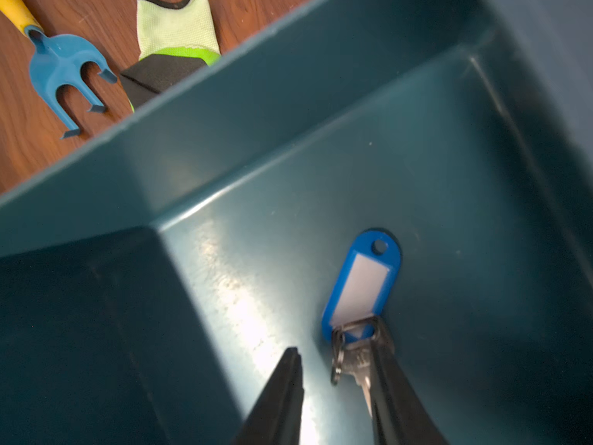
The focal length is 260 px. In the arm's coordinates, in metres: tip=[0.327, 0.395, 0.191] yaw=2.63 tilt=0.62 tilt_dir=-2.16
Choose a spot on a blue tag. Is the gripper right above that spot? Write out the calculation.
Blue tag: at (362, 290)
Spot straight below the gripper: (321, 342)
Offset right in the image: about 0.016 m
Offset up in the image: about 0.022 m
Image right, in the arm's axes = (cos(yaw), sin(yaw)) = (cos(2.63), sin(2.63)) = (-0.872, 0.490)
Image up, in the arm's axes = (-sin(yaw), cos(yaw)) = (-0.490, -0.872)
Move = offset right * image right + offset up * image up = 0.016 * (-0.872, 0.490) + 0.022 * (-0.490, -0.872) = (-0.025, -0.011) m
Target = tip + move = (0.327, 0.395) + (-0.025, -0.011) = (0.302, 0.384) m
Length of the move = sqrt((-0.025)^2 + (-0.011)^2) = 0.027 m
Lined up (within 0.02 m)? 0.027 >= 0.02, so no
